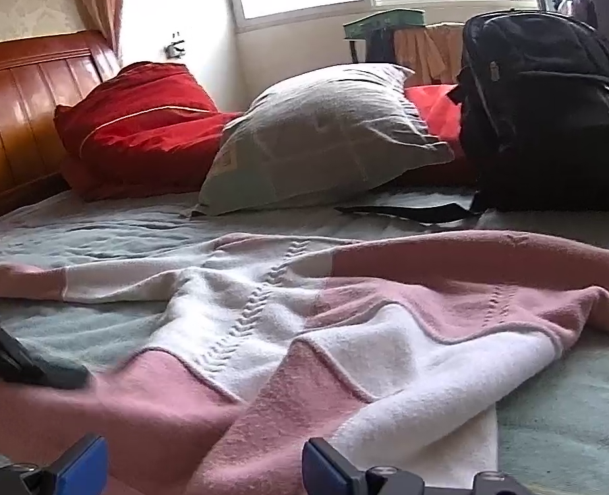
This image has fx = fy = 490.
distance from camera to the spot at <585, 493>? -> 0.208 m
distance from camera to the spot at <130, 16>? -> 1.896 m
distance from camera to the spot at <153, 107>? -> 1.258 m
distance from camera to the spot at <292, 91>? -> 1.002 m
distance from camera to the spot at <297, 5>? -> 2.585 m
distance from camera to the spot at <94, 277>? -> 0.542 m
